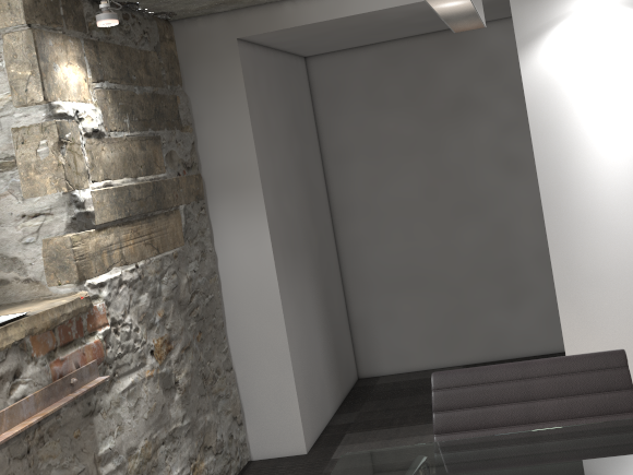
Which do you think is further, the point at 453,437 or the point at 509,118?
the point at 509,118

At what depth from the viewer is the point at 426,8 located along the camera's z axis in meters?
4.62

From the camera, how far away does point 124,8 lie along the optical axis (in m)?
4.09

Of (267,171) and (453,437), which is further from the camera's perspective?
(267,171)

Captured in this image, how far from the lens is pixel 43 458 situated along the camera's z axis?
306 centimetres

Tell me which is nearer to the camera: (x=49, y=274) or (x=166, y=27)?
(x=49, y=274)

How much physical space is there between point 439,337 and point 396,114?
4.57 feet

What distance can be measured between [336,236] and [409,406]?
1.25 m

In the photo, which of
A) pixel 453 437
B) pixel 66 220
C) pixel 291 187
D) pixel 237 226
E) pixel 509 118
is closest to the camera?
pixel 453 437

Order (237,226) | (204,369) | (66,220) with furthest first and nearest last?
(237,226)
(204,369)
(66,220)

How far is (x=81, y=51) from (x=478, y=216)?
2.88 m

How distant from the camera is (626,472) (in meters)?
1.84

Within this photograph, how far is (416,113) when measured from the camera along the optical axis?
228 inches

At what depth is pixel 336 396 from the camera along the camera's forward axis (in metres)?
5.47

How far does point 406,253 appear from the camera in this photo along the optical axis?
5912 mm

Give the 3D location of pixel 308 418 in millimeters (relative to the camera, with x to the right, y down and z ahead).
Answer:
(-35, 889, 4860)

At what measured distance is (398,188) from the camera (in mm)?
5873

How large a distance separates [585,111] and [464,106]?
1512mm

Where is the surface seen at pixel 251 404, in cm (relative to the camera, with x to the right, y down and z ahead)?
(-31, 80, 478)

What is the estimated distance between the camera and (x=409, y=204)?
19.2 ft

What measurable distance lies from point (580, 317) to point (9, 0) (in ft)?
8.97

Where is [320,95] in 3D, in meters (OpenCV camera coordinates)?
(0.02, -0.87, 5.91)

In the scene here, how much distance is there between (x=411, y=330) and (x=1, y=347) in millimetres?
3431
